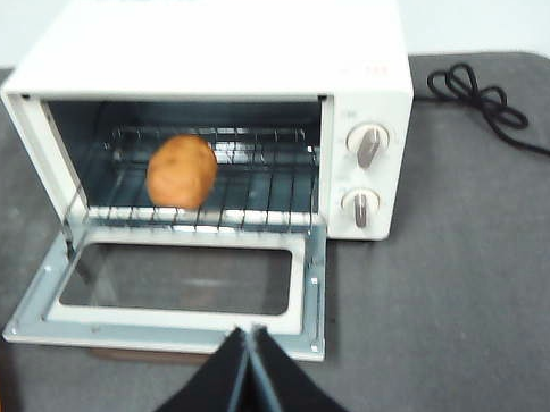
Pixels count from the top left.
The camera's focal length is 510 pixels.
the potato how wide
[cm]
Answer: 6.8 centimeters
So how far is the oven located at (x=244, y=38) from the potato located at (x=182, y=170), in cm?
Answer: 14.1 centimeters
